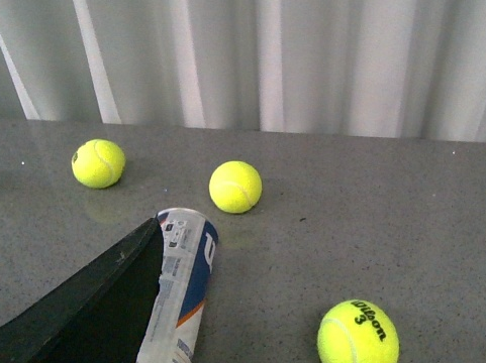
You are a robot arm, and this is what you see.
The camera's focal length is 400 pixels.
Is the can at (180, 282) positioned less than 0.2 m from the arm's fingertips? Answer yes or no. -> no
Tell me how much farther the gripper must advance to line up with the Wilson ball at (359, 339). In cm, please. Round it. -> 11 cm from the fingertips.
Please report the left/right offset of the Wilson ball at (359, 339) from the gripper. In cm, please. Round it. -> Should be 4 cm right.
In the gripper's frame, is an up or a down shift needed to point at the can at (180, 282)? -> The gripper should go down.
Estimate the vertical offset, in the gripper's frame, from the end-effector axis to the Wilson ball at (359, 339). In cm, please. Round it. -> You'd move 21 cm down.
